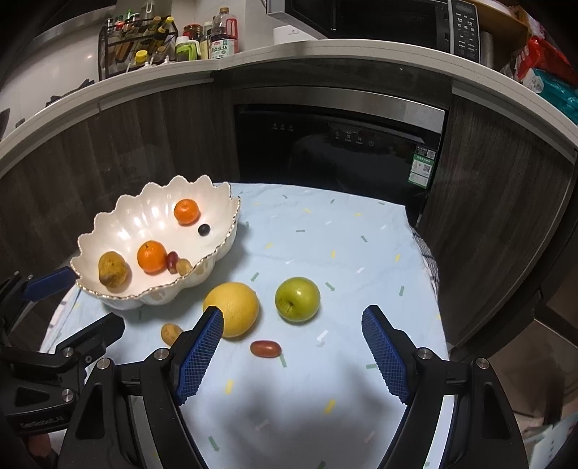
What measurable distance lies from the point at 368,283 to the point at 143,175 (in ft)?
1.981

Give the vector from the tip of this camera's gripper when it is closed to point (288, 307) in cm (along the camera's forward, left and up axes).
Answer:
(9.1, 0.4, -2.4)

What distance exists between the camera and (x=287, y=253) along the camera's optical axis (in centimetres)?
31.7

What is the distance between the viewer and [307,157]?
1.779 feet

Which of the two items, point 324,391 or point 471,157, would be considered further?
point 471,157

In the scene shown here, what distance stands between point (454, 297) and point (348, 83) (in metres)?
0.586

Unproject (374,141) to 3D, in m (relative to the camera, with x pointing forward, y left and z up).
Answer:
(0.412, -0.175, 0.228)

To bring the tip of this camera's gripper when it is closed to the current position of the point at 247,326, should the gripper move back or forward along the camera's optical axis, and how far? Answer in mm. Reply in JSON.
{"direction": "forward", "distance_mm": 76}

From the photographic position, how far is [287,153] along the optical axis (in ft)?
1.879

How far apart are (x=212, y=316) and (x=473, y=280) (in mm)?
577

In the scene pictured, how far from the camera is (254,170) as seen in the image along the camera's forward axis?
2.258ft

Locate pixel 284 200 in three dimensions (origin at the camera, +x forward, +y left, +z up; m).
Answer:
(0.426, 0.014, 0.093)

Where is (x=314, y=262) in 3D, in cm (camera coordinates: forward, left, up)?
(30.4, -3.1, -1.9)

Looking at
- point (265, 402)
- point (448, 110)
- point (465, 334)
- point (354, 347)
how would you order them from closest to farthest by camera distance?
point (265, 402) < point (354, 347) < point (448, 110) < point (465, 334)

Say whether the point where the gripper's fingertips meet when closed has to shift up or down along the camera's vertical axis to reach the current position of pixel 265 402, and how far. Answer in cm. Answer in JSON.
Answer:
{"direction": "down", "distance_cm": 10.4}

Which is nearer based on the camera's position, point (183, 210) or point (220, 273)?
point (220, 273)

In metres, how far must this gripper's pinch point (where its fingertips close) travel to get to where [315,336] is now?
0.110

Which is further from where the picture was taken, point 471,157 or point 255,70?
point 255,70

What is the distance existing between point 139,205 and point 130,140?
24.0 centimetres

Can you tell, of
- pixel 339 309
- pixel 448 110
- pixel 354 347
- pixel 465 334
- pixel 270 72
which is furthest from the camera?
pixel 465 334

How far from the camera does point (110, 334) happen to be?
0.093m

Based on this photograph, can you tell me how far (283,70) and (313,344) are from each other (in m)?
0.579

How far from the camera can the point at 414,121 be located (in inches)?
13.02

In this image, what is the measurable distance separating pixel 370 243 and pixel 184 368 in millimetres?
313

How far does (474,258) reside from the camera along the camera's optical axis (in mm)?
387

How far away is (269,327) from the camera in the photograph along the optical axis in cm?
23.1

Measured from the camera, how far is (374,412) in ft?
0.498
